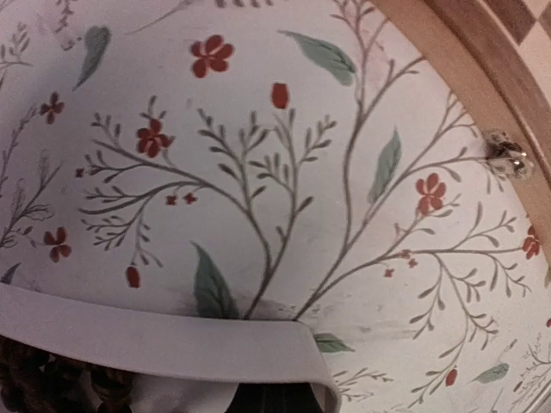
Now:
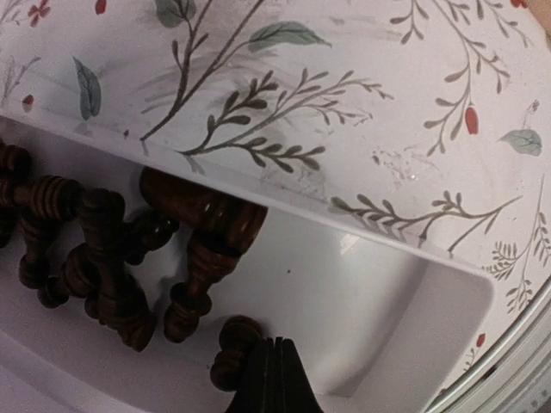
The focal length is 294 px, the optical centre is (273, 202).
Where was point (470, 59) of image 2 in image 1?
[467, 333]
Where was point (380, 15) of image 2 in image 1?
[403, 317]
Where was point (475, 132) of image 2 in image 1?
[452, 383]
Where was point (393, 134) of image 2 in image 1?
[385, 401]
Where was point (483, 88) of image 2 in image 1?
[470, 351]
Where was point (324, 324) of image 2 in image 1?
out of view
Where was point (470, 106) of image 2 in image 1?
[454, 368]
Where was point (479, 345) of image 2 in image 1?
out of view
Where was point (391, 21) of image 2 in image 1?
[410, 321]
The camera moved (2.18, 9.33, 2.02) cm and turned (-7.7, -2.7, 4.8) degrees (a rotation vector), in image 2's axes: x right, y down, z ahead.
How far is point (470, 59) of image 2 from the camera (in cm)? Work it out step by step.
In image 1: (467, 333)
Lens distortion: too large to triangulate
Depth ~ 8.7 cm
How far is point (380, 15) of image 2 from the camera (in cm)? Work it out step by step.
In image 1: (403, 317)
Lens distortion: too large to triangulate
Depth ~ 8.5 cm
